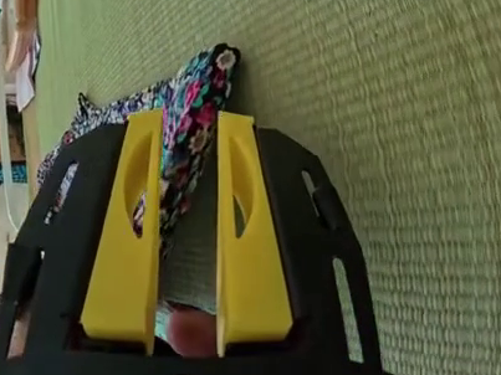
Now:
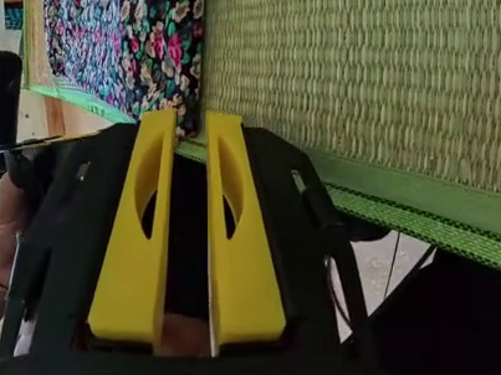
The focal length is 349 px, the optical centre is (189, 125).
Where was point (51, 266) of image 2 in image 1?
on the gripper
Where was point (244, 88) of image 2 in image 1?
hidden
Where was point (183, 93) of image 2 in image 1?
hidden
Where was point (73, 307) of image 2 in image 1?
on the gripper
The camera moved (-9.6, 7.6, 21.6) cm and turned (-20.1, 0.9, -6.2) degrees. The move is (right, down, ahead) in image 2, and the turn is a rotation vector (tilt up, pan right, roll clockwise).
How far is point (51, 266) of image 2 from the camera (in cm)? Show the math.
In image 1: it moves with the camera, so can't triangulate
Estimated depth ≈ 6.8 cm
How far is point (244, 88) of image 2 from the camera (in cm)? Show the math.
In image 1: hidden, so can't triangulate
Estimated depth ≈ 17.2 cm
